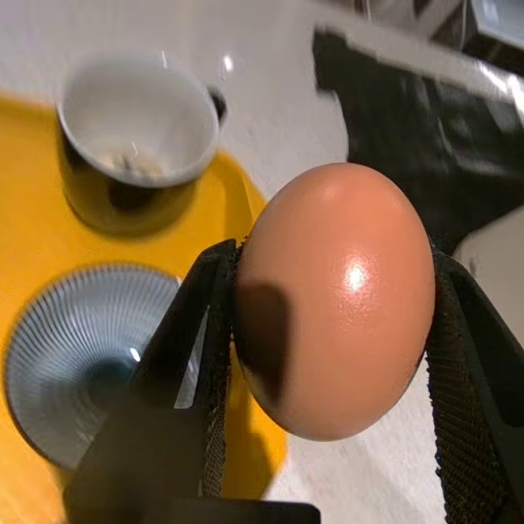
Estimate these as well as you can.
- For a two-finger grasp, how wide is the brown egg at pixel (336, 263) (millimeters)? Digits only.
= 43
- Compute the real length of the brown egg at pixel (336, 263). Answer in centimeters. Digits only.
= 6.0
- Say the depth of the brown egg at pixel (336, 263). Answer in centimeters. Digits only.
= 10.0
